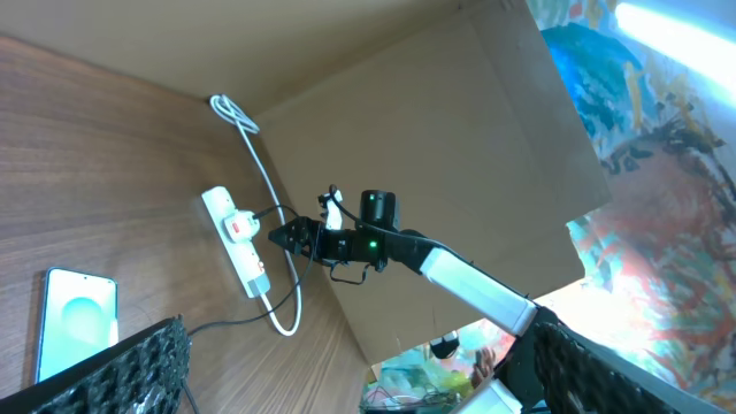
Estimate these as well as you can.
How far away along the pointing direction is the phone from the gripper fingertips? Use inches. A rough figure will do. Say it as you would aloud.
eight inches

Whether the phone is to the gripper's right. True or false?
false

